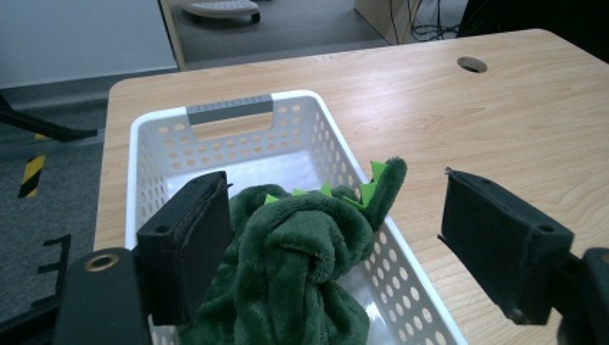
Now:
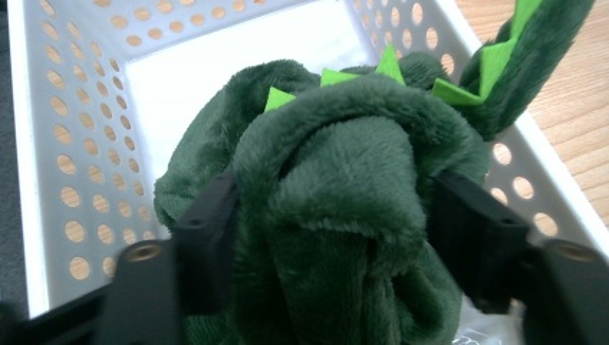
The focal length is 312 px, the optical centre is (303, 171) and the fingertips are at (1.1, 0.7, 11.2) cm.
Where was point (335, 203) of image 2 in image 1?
[295, 237]
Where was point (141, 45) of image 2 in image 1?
[180, 168]
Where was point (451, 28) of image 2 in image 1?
[357, 176]
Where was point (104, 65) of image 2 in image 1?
[157, 178]
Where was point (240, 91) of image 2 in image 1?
[246, 198]
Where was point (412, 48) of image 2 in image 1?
[342, 183]
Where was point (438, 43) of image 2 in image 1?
[353, 182]
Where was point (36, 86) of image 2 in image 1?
[137, 186]
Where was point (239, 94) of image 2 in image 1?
[245, 199]
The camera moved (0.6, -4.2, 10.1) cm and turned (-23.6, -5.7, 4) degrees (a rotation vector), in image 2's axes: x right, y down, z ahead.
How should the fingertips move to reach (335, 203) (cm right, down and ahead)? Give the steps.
Same point in image 1: (295, 237)
Lens distortion: small
Corrected for the turn = (295, 237) rotated by (23.6, 5.7, -4) degrees = (327, 106)
Disparity in y = 106 - 203 = -97 px
Pixels from centre = 106 - 171 = -65 px
Depth = (focal length * move down - pixels from centre * move ahead) / disparity = (312 * (-4.2) - (-65) * 10.1) / (-97) = (-1310.4 - (-656.5)) / (-97) = -653.9 / (-97) = 6.7 cm
Right of the camera = (x - centre x) * depth / focal length = (335 - 303) * 6.7 / 312 = 0.7 cm
Down from the camera = (y - centre y) * depth / focal length = (203 - 171) * 6.7 / 312 = 0.7 cm
From the fingertips = (right, down, depth) - fingertips = (0.7, 0.7, 6.7) - (1.1, 0.7, 11.2) = (-0.4, 0.0, -4.5) cm
Between the fingers? maybe
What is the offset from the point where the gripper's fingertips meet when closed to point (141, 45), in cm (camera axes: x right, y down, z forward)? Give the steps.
Same point in image 1: (180, 168)
Lens distortion: small
Corrected for the turn = (180, 168) rotated by (23.6, 5.7, -4) degrees = (201, 42)
Disparity in x = 201 - 141 = 60 px
Pixels from centre = 201 - 303 = -102 px
Depth = (focal length * move right - pixels from centre * move ahead) / disparity = (312 * 0.6 - (-102) * 10.1) / 60 = (187.2 - (-1030.2)) / 60 = 1217.4 / 60 = 20.3 cm
Right of the camera = (x - centre x) * depth / focal length = (141 - 303) * 20.3 / 312 = -10.5 cm
Down from the camera = (y - centre y) * depth / focal length = (45 - 171) * 20.3 / 312 = -8.2 cm
From the fingertips = (right, down, depth) - fingertips = (-10.5, -8.2, 20.3) - (1.1, 0.7, 11.2) = (-11.6, -8.9, 9.1) cm
Between the fingers? no
